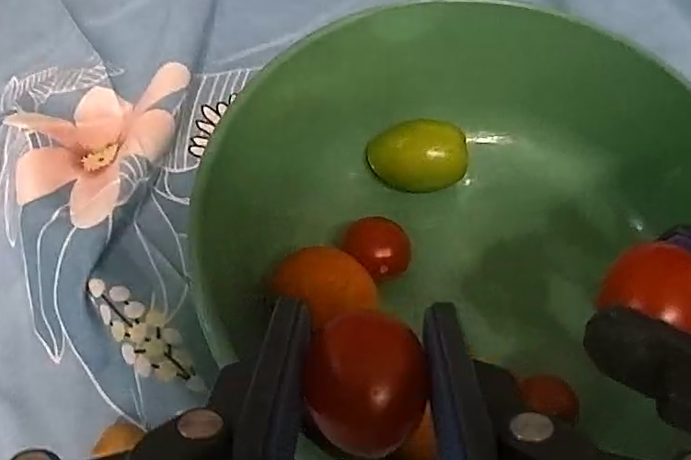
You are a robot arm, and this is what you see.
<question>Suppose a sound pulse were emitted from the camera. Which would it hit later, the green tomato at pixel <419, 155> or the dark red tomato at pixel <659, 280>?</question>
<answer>The green tomato</answer>
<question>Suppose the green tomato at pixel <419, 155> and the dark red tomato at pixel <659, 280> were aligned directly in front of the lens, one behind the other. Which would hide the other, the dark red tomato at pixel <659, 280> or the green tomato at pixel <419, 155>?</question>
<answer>The dark red tomato</answer>
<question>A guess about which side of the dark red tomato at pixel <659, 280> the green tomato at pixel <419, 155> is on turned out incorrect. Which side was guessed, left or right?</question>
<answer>Right</answer>
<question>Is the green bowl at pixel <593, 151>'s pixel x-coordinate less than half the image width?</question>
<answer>No</answer>
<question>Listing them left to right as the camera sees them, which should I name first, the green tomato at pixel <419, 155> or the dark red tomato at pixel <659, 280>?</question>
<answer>The green tomato</answer>
